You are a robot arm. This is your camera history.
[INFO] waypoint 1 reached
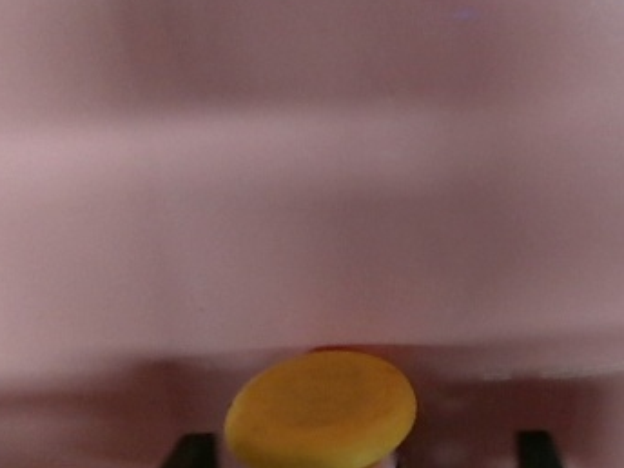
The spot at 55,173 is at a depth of 16.2 cm.
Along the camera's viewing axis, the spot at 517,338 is 15.2 cm out.
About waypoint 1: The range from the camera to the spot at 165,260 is 16.4 cm.
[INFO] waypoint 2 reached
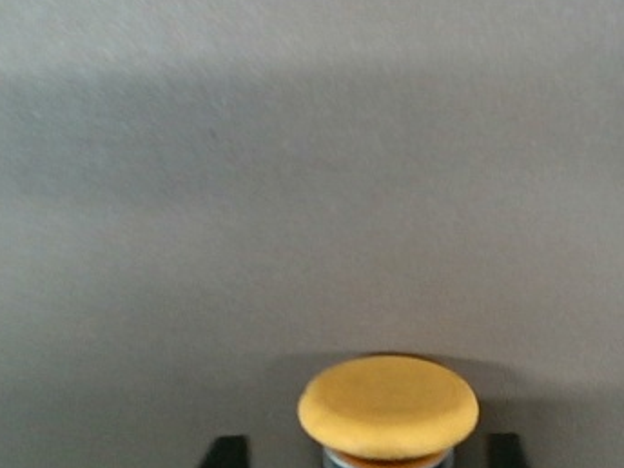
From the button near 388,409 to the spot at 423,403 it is 0.7 cm.
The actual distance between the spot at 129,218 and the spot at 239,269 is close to 2.9 cm.
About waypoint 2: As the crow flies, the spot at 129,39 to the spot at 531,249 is 9.9 cm.
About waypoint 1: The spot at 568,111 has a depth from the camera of 13.1 cm.
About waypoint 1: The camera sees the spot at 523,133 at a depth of 13.5 cm.
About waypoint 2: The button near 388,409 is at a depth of 14.1 cm.
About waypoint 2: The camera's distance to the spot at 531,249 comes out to 15.1 cm.
